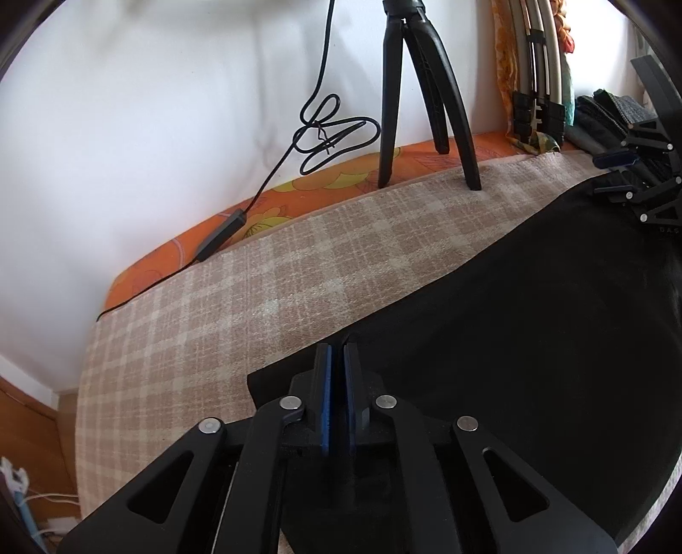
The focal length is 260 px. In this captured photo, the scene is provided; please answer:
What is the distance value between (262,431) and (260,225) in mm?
219

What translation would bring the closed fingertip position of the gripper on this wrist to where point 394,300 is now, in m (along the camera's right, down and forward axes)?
(0.036, -0.024, 0.025)

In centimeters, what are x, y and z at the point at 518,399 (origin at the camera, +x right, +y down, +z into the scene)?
(9.0, 5.8, 9.6)

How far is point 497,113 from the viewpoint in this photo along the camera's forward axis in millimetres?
251

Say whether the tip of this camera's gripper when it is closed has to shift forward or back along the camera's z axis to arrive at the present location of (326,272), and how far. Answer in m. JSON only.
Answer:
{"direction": "forward", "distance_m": 0.053}

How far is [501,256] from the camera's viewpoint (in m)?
0.147

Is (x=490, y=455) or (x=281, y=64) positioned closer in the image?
(x=490, y=455)

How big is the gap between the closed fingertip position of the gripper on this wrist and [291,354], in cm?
3.4

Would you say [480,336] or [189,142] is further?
[189,142]

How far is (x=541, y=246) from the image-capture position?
0.140m

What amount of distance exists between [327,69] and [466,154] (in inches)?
6.31

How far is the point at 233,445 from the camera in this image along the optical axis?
0.197 feet

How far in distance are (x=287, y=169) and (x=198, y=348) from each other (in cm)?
21.5

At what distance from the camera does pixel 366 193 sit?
0.238 meters

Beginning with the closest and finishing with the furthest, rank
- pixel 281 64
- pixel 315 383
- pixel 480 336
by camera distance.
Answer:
1. pixel 315 383
2. pixel 480 336
3. pixel 281 64

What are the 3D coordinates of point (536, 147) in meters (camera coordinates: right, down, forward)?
(0.239, -0.160, 0.213)

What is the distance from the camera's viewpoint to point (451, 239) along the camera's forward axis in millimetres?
171

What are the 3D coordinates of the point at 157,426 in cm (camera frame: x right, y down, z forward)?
(-13.7, 11.1, 14.3)

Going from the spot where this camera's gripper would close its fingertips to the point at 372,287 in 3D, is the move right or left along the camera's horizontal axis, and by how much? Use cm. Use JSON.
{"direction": "right", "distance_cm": 2.4}

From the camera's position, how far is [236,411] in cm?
13.9

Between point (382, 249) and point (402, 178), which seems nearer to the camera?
point (382, 249)

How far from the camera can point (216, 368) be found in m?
0.162

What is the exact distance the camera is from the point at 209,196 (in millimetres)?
281

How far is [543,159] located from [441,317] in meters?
0.243

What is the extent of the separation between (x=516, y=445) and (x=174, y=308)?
27.6cm

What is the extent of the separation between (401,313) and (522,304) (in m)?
0.074

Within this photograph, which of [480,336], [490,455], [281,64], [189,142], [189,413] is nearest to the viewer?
[490,455]
